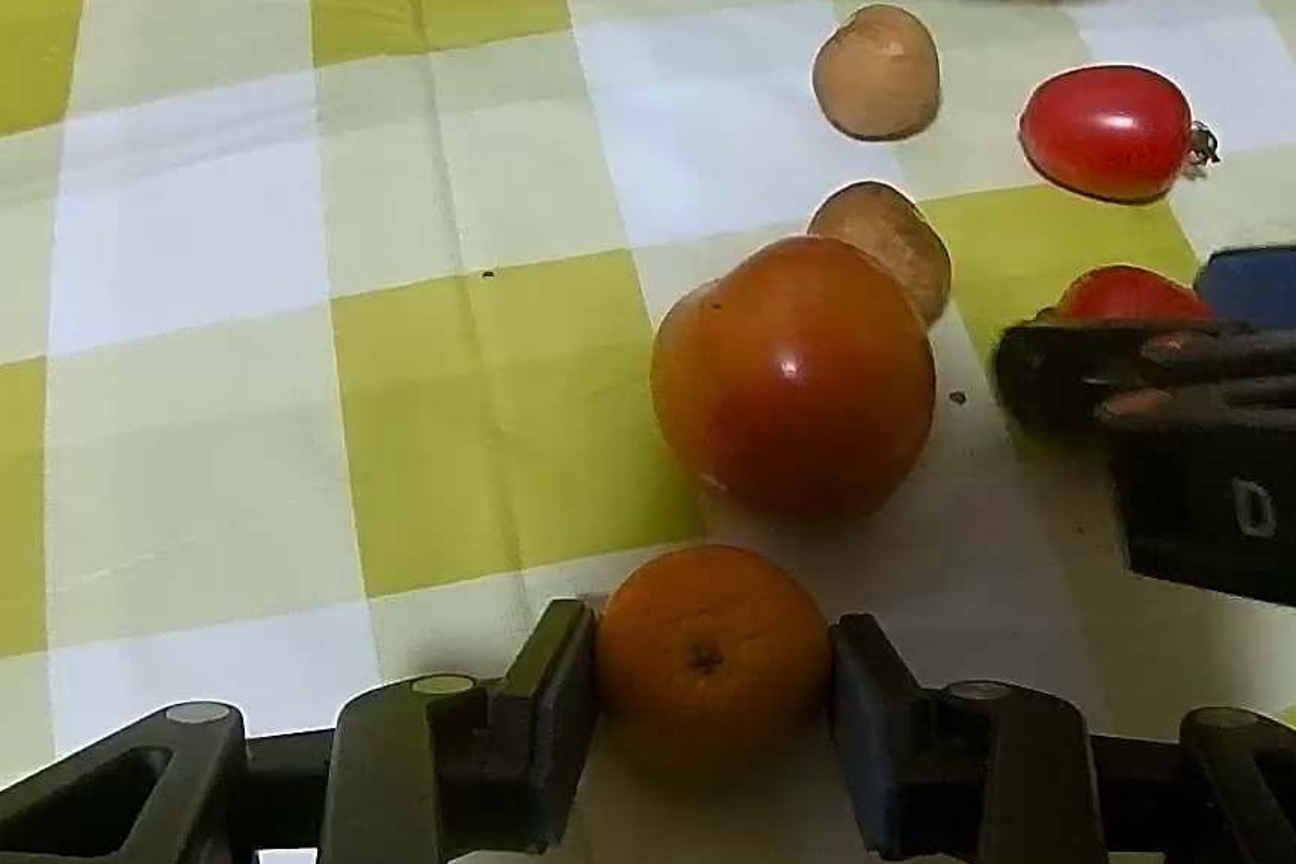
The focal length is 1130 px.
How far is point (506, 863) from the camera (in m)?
0.153
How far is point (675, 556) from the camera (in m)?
0.148
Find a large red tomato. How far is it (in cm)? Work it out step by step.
Location: (793, 372)
Edges: (728, 273), (873, 509)
Size in the image = √((873 - 728)² + (509 - 273)²) = 277 px
Actual size ≈ 3.9 cm
Distance from the camera = focal length · actual size / size in the image = 1130 · 3.9 / 277 = 15.9 cm
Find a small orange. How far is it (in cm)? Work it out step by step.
Location: (709, 644)
Edges: (620, 747), (790, 577)
Size in the image = √((790 - 620)² + (747 - 577)²) = 240 px
Actual size ≈ 3.2 cm
Distance from the camera = focal length · actual size / size in the image = 1130 · 3.2 / 240 = 15.1 cm
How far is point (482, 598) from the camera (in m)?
0.172
